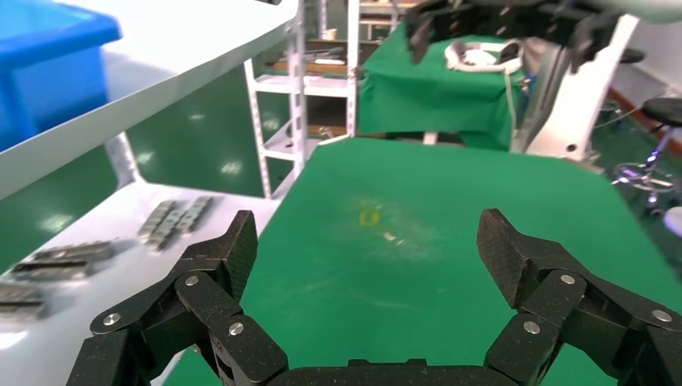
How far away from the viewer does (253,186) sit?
8.011 ft

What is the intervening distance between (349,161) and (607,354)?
690 millimetres

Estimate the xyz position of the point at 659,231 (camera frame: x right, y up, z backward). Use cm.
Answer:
(199.3, -21.2, -217.7)

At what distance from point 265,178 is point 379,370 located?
2.08m

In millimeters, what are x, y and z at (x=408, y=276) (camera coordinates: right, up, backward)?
(96, -112, -499)

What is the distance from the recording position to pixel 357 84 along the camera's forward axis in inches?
59.26

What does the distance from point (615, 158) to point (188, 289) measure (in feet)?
12.41

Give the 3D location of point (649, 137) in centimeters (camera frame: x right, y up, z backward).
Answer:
(291.6, 56.4, -328.3)

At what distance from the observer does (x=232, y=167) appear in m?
2.63

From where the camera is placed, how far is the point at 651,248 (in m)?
0.56

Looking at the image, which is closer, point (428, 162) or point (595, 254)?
point (595, 254)

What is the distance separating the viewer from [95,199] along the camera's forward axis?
2.27m

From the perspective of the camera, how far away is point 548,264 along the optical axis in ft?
0.38

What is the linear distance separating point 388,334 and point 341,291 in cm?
8.6

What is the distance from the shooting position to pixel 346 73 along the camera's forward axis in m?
1.70

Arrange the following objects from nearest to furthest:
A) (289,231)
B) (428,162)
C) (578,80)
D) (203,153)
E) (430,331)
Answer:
1. (430,331)
2. (289,231)
3. (428,162)
4. (578,80)
5. (203,153)

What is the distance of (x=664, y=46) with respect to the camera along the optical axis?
343.9 cm

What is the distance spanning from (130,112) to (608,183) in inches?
33.51

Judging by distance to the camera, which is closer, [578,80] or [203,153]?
[578,80]

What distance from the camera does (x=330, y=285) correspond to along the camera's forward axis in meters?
0.48

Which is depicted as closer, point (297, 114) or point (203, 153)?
point (297, 114)

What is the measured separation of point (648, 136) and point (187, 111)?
176.04 inches

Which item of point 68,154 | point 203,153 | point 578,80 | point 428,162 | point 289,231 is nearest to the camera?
point 68,154
